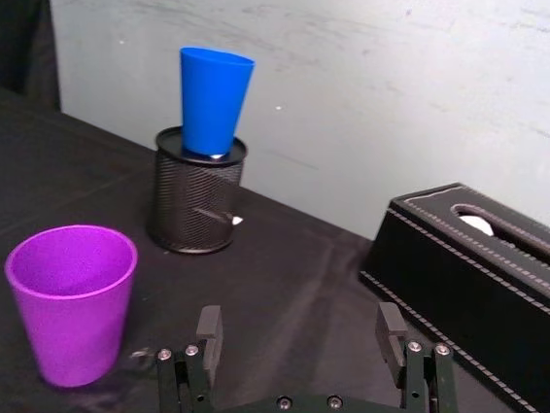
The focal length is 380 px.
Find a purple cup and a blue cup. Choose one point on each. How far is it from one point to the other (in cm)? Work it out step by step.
Purple cup: pixel (71, 301), depth ≈ 18.1 cm
Blue cup: pixel (212, 98), depth ≈ 30.6 cm
Difference across the image ≈ 13.6 cm
Depth difference = 30.6 − 18.1 = 12.5 cm
Distance = √(difference across the image² + depth difference²) = √(13.6² + 12.5²) = 18.5 cm
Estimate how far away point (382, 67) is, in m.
0.629
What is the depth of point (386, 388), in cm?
27.4
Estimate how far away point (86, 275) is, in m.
0.242
